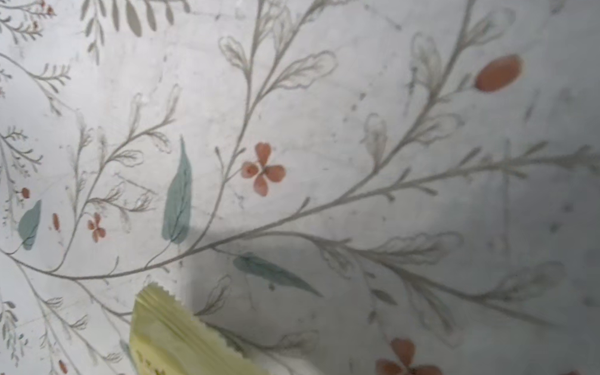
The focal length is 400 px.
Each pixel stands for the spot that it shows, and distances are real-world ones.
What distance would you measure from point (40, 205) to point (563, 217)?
0.200m

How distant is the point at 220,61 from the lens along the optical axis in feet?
0.415

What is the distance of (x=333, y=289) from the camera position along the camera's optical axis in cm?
11.2

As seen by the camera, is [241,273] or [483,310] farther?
[241,273]

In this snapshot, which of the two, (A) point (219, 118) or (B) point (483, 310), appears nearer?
(B) point (483, 310)

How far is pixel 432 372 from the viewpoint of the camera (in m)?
0.101

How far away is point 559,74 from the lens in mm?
92

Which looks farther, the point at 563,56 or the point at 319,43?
the point at 319,43

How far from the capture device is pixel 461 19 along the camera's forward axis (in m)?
0.098

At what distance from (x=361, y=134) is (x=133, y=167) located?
0.087 metres

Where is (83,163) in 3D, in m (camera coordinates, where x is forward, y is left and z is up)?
(0.161, 0.094, 0.010)

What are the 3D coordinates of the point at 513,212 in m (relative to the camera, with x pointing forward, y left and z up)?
(0.095, -0.042, -0.006)

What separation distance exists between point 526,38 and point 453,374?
6.7cm

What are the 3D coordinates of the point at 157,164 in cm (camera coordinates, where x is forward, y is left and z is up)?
(14.1, 5.2, 0.8)

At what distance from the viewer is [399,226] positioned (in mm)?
104

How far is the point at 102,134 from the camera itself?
154 mm

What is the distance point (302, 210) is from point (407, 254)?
0.094ft

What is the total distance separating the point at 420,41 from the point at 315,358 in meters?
0.079

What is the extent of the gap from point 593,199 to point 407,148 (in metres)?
0.034

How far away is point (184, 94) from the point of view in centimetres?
13.4

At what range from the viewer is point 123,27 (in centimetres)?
14.6
